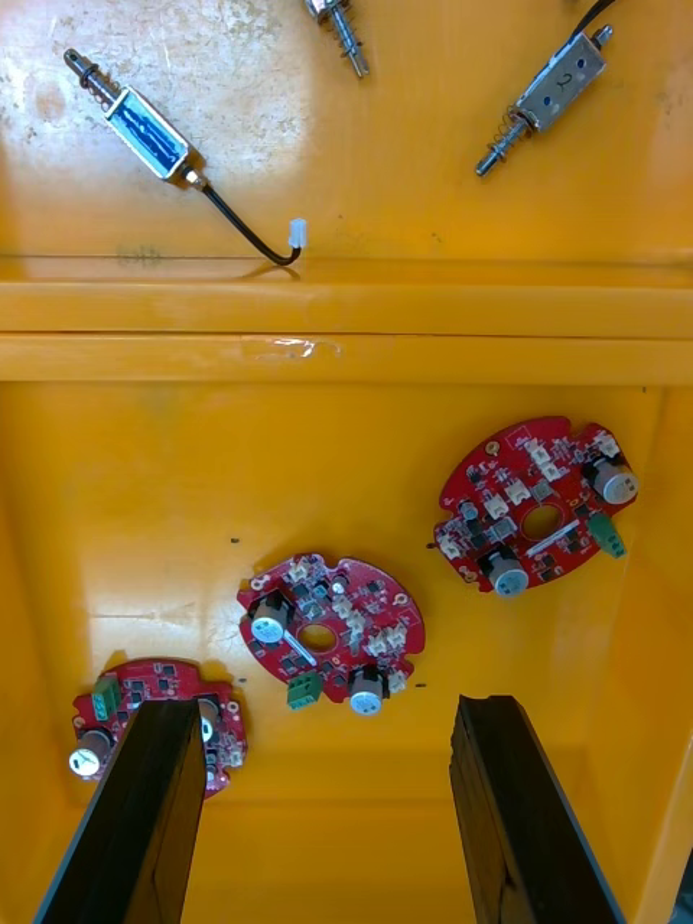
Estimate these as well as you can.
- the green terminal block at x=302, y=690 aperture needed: 1.7 cm.
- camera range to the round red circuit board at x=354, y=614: 27.2 cm.
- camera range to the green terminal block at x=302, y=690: 28.8 cm.
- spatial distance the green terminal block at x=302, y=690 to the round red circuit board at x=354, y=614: 5.4 cm.
